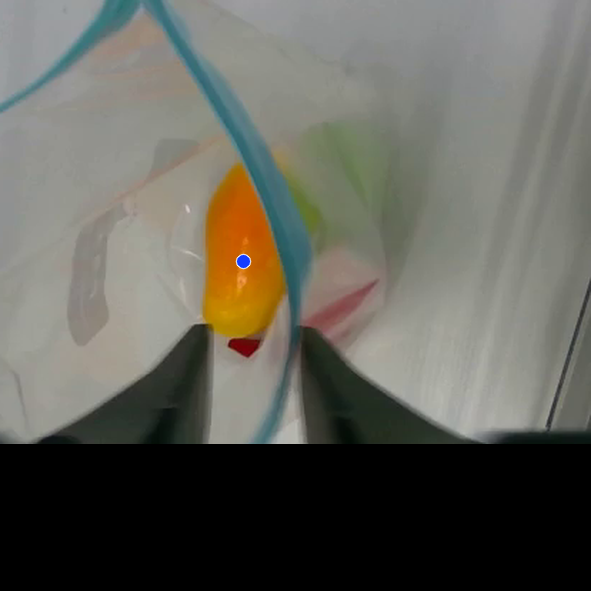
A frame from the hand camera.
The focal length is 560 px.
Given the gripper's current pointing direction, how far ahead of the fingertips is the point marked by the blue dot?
123 mm
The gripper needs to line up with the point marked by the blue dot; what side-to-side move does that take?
7 mm left
